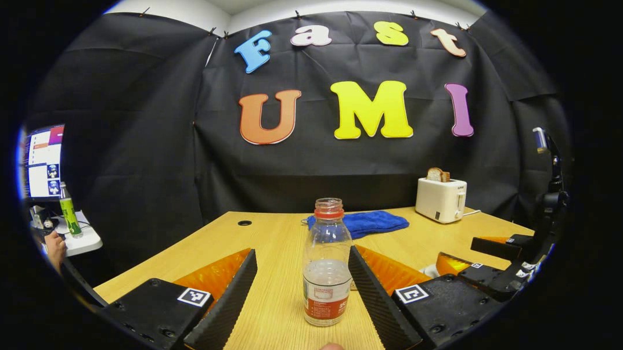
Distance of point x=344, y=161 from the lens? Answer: about 74.1 cm
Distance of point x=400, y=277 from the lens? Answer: about 9.0 cm
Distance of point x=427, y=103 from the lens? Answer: about 70.0 cm
